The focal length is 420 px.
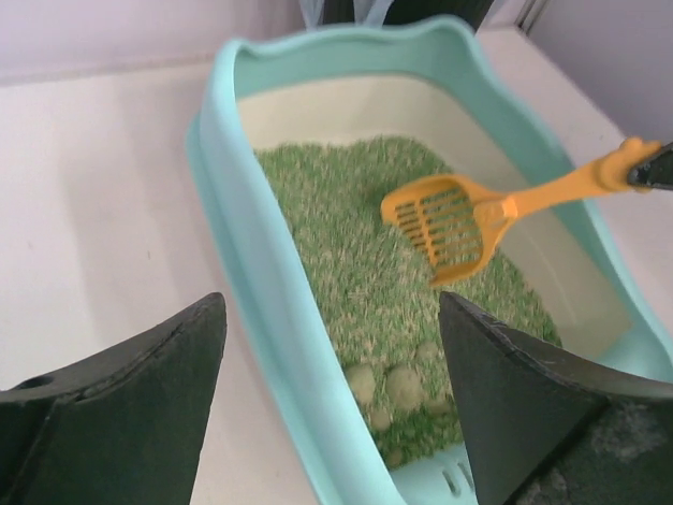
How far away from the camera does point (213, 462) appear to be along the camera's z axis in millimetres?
334

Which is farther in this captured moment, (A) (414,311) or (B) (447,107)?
(B) (447,107)

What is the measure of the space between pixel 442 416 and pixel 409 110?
0.360m

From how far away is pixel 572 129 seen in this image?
65.9cm

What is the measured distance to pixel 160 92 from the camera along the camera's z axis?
0.544 meters

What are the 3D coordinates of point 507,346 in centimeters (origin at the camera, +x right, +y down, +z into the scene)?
(3.9, 2.1, 9.4)

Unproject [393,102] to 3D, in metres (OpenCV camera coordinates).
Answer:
(0.071, -0.187, 0.520)

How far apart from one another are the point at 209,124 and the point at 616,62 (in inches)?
28.97

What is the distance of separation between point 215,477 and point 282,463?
2.12 inches

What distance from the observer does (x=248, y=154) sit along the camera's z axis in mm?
301

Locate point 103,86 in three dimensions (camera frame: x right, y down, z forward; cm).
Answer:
(-30.0, -21.3, 53.3)

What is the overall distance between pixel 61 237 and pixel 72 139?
0.138m

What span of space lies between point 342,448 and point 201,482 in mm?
147

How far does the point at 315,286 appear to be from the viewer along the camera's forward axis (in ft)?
1.344

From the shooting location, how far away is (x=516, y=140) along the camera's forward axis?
41.4cm

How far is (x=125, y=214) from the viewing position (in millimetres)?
438

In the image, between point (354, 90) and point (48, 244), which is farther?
point (354, 90)

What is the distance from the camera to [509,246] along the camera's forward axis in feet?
1.571

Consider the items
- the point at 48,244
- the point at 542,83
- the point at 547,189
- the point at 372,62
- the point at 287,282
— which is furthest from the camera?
the point at 542,83

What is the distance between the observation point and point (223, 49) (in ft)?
1.061

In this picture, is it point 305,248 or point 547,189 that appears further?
point 305,248

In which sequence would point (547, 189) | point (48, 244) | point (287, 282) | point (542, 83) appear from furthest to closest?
point (542, 83) > point (48, 244) > point (547, 189) > point (287, 282)

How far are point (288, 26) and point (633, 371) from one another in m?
0.610
